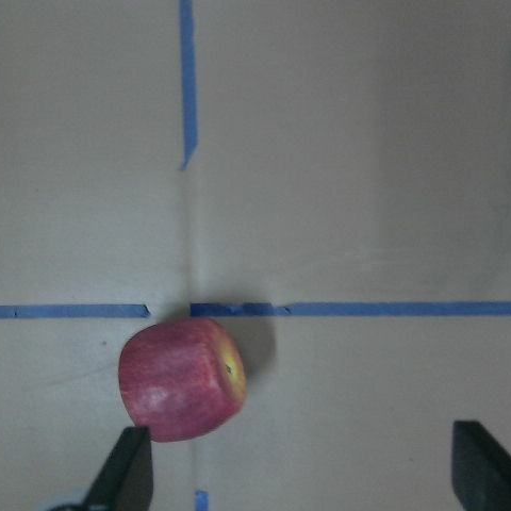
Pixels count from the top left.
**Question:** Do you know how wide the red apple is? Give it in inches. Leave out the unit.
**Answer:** 3.0

